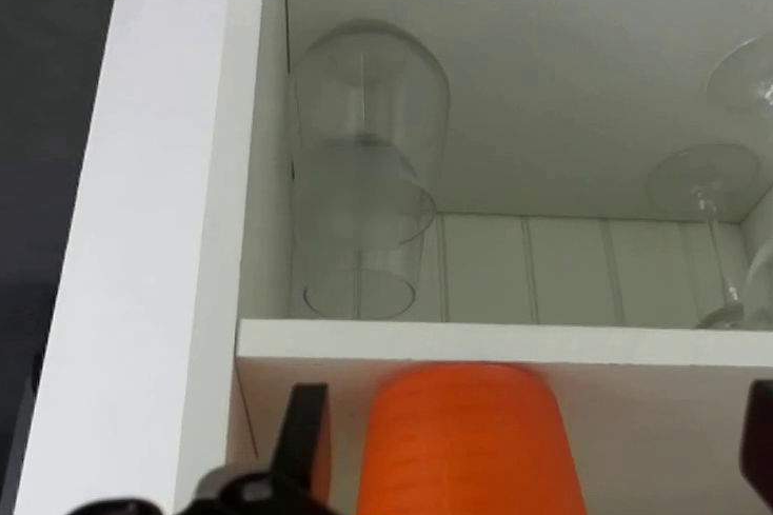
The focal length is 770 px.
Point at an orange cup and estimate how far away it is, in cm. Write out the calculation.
Pixel: (477, 473)
Edge pixels: (358, 490), (574, 463)
Size in pixels = sqrt((574 - 358)**2 + (490 - 463)**2) = 218 px
Actual size ~ 6.1 cm
Distance from the camera = focal length * actual size / size in pixels = 770 * 6.1 / 218 = 21.5 cm
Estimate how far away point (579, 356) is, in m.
0.222
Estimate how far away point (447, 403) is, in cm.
21.2
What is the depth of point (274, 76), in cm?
34.1
